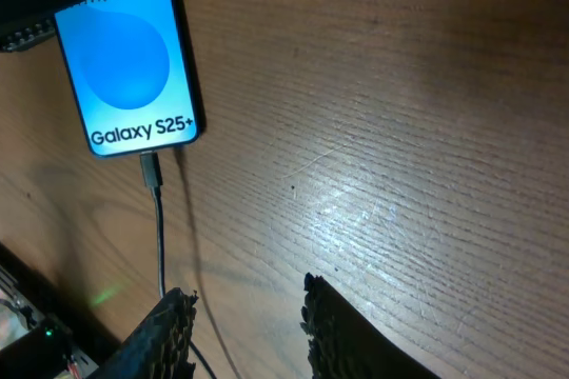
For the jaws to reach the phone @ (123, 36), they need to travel 67 mm left, 69 mm up and 148 mm forward.
